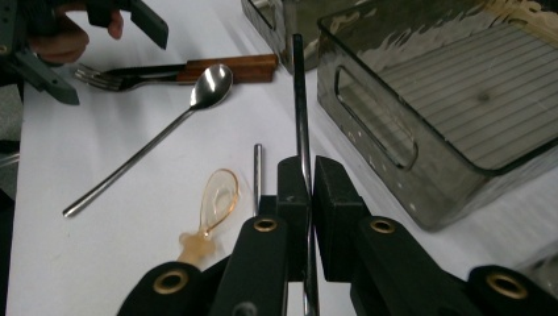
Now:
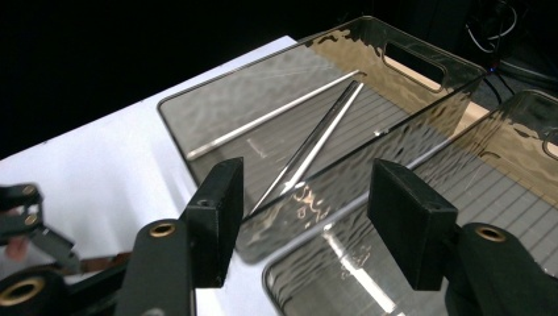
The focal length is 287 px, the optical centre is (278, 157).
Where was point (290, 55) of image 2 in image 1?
out of view
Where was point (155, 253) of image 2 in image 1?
on the gripper
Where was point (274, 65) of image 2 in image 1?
out of view
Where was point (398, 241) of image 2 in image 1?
on the gripper
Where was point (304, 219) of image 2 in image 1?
hidden
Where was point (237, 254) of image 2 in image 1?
[284, 69]
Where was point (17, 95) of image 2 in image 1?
out of view
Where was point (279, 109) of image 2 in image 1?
out of view
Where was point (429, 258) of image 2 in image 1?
on the gripper
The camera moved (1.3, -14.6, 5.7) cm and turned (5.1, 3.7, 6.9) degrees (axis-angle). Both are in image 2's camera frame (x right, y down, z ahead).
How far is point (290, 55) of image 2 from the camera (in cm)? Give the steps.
In image 1: out of view, so can't triangulate
Estimated depth ≈ 31.6 cm
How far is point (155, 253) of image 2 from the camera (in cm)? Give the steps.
In image 1: it moves with the camera, so can't triangulate
Estimated depth ≈ 5.8 cm
